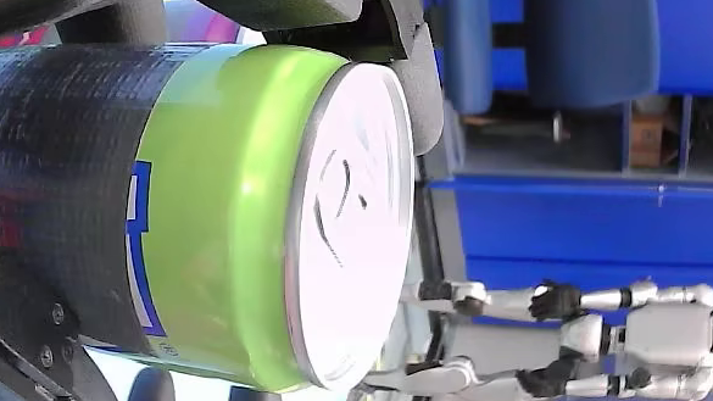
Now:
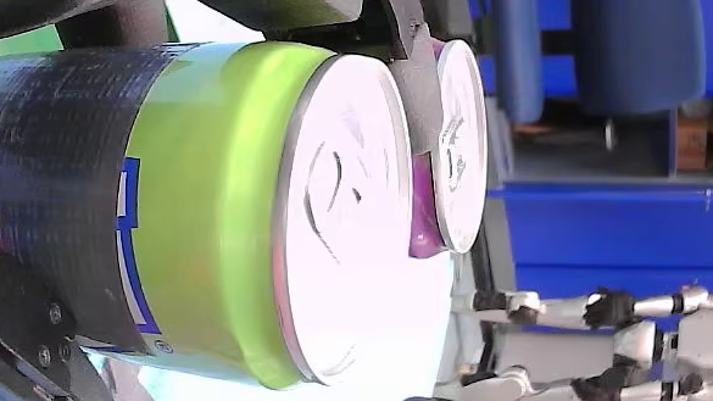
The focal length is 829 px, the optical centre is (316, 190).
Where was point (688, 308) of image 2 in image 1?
[636, 303]
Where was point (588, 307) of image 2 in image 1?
[534, 299]
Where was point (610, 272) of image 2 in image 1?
[560, 266]
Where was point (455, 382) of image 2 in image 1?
[400, 370]
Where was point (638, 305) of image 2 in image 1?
[584, 298]
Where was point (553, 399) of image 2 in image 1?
[499, 390]
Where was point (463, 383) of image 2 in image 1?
[408, 372]
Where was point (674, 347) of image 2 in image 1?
[622, 341]
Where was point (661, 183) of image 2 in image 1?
[614, 178]
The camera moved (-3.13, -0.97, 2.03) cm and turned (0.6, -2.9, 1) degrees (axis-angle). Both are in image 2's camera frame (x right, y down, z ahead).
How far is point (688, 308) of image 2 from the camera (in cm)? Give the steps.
In image 1: (636, 303)
Lens distortion: too large to triangulate
Estimated depth ≈ 206.3 cm
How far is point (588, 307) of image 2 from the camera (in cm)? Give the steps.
In image 1: (534, 299)
Lens distortion: too large to triangulate
Estimated depth ≈ 217.6 cm
